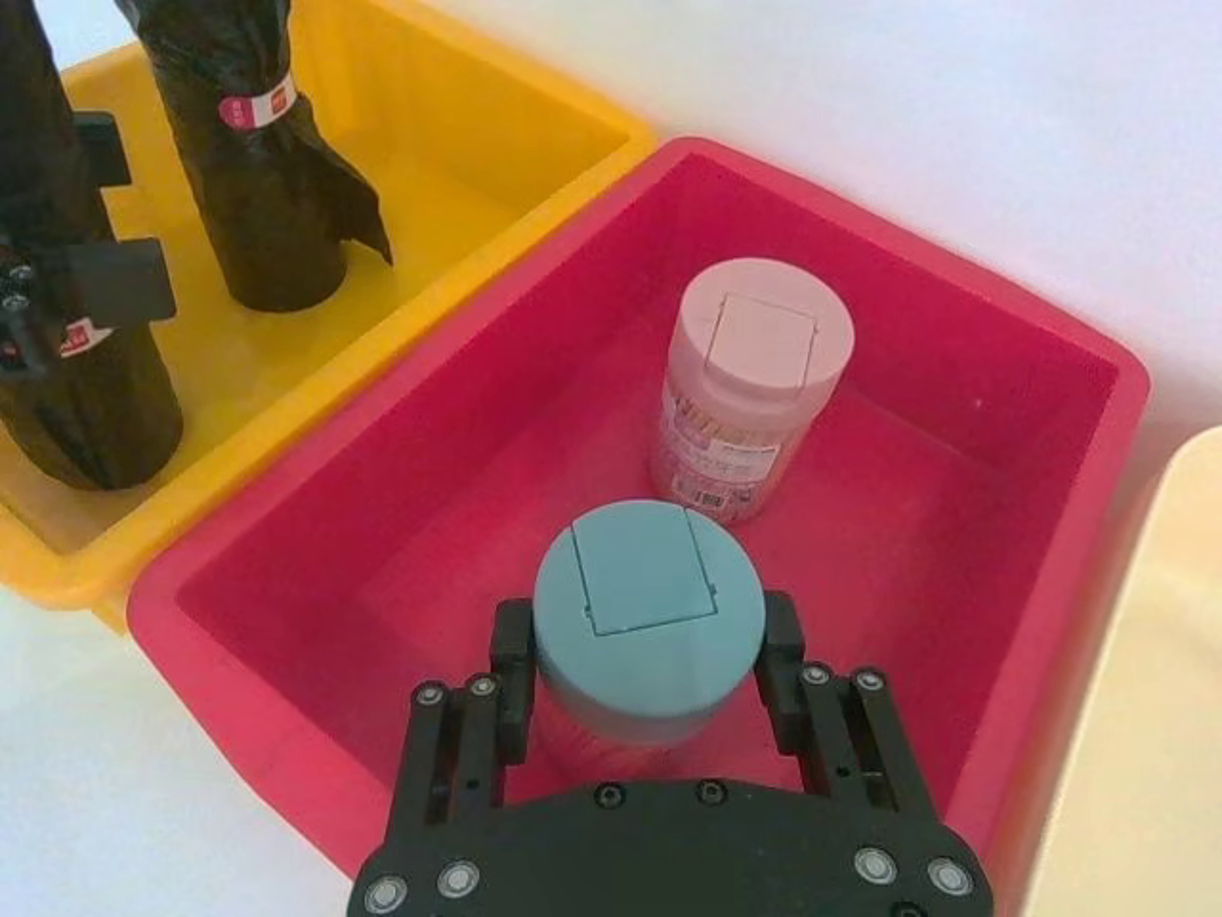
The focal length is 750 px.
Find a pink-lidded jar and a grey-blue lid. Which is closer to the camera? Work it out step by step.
Pink-lidded jar: pixel (760, 344), depth: about 20.5 cm
Grey-blue lid: pixel (646, 591), depth: about 15.9 cm
Compare the depths: 15.9 < 20.5
Closer: grey-blue lid
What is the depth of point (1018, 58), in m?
0.216
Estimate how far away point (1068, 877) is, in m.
0.217
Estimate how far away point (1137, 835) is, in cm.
22.3
